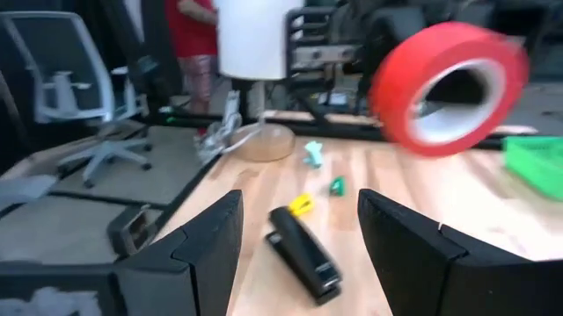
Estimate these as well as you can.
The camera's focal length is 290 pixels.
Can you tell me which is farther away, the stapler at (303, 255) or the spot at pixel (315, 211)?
The spot at pixel (315, 211) sits farther back.
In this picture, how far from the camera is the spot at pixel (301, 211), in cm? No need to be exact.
44 centimeters.
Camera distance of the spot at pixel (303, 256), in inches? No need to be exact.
About 12 inches.
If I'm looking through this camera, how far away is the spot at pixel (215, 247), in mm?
Close to 71 millimeters.
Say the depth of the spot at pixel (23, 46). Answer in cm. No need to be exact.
I'd estimate 182 centimeters.
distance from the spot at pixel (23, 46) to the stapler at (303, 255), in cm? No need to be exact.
239 centimeters or so.
